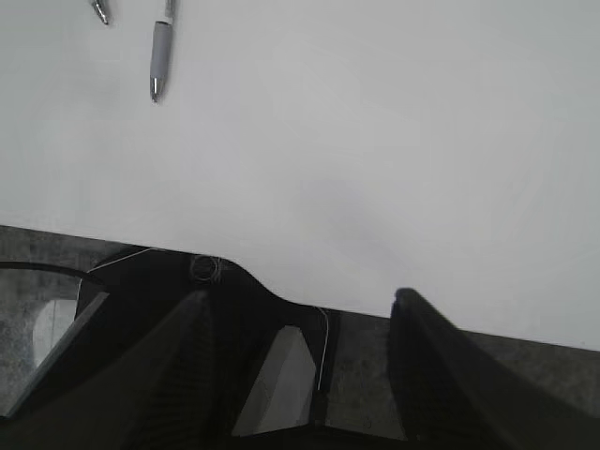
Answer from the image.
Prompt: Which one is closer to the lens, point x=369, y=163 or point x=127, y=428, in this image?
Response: Point x=127, y=428

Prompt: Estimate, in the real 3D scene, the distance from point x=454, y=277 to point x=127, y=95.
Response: 270 mm

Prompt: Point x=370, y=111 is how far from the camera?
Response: 326 mm

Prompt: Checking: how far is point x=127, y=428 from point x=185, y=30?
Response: 321 mm

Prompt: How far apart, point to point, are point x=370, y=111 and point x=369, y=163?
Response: 37 mm

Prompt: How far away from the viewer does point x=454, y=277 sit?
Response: 323 mm

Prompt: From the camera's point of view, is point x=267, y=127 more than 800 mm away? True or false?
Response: False

